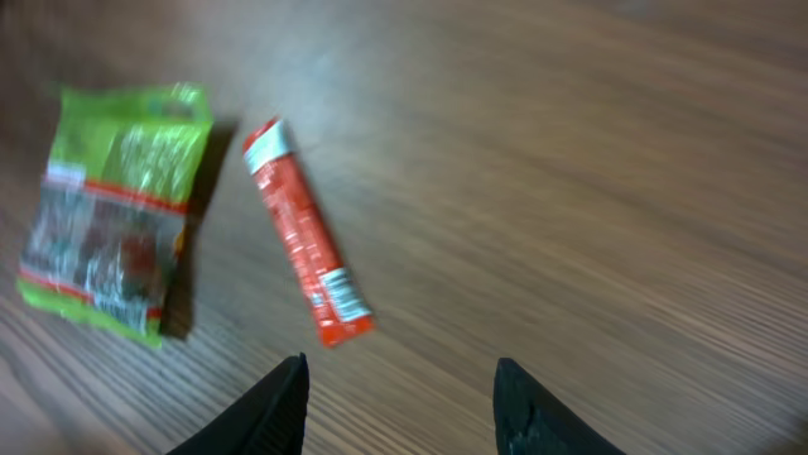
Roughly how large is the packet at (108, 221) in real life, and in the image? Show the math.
True size ≈ 16.9 cm
Edges: (85, 321), (140, 90)
Size in the image = sqrt((140 - 85)^2 + (321 - 90)^2) = 237 px
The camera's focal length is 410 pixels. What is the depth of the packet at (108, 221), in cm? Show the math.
Depth = focal length * true size / size in the image = 410 * 16.9 / 237 = 29.2 cm
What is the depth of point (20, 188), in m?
0.335
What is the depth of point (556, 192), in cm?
23.8
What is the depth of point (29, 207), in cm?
33.1
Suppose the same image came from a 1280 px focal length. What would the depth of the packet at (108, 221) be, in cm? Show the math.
Depth = focal length * true size / size in the image = 1280 * 16.9 / 237 = 91.3 cm
